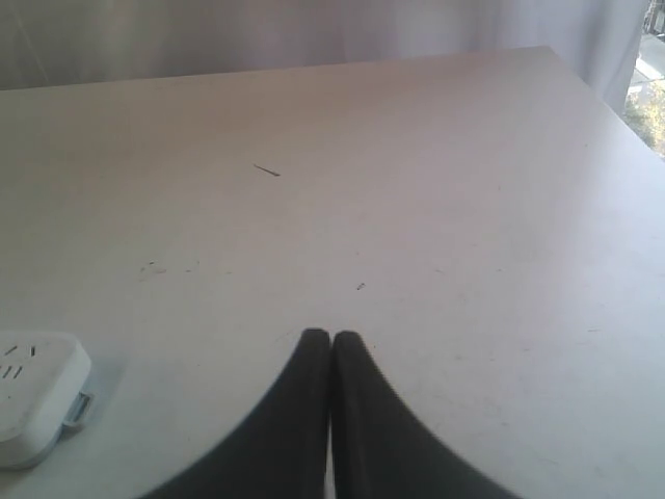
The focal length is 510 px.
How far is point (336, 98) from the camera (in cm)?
56.9
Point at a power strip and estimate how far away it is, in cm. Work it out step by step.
Location: (36, 400)
Edge pixels: (45, 332), (45, 454)
Size in the image = 454 - 332 = 122 px
Real size ~ 6.1 cm
Distance = focal length * real size / size in the image = 510 * 6.1 / 122 = 25.5 cm
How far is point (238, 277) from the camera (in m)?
0.354
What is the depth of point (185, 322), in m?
0.326
